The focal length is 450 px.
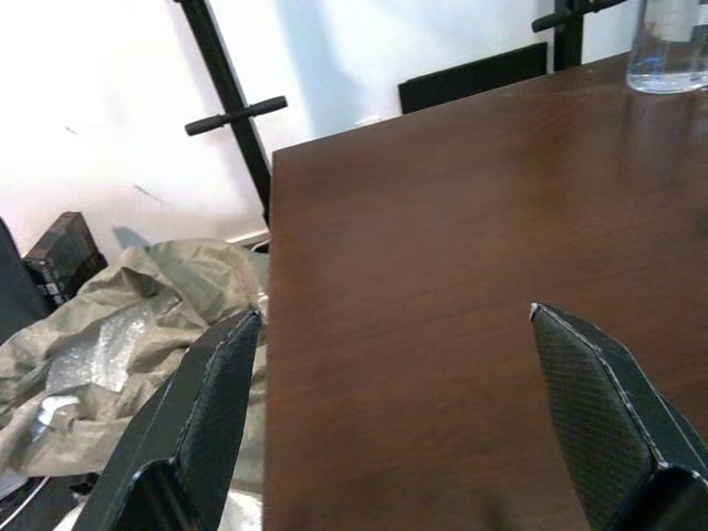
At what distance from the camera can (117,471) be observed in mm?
64

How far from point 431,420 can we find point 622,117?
34.7cm

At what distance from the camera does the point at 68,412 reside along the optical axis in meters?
0.659

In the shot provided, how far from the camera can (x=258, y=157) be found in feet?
3.752

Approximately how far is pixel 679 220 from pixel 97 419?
0.738m

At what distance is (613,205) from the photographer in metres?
0.304

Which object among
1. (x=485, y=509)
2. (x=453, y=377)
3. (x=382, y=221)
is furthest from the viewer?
(x=382, y=221)

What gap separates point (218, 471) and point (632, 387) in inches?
2.88

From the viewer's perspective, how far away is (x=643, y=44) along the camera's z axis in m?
0.401

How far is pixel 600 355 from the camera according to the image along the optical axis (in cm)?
8.0

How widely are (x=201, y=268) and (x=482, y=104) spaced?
59.2cm

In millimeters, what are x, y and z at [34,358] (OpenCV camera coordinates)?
(-576, 170, 784)

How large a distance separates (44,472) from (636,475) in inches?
32.80

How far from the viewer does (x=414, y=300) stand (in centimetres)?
28.1

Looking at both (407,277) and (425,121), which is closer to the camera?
(407,277)

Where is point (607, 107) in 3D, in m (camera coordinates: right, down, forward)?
(0.242, -0.150, 0.419)

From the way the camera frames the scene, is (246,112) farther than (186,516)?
Yes

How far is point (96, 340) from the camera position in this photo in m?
0.783

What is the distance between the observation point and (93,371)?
2.409 ft

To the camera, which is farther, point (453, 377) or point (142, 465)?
point (453, 377)

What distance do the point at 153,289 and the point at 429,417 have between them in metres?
0.750

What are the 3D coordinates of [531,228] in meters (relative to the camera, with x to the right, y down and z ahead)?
(0.122, -0.025, 0.307)

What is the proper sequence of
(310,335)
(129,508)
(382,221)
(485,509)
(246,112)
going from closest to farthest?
1. (129,508)
2. (485,509)
3. (310,335)
4. (382,221)
5. (246,112)
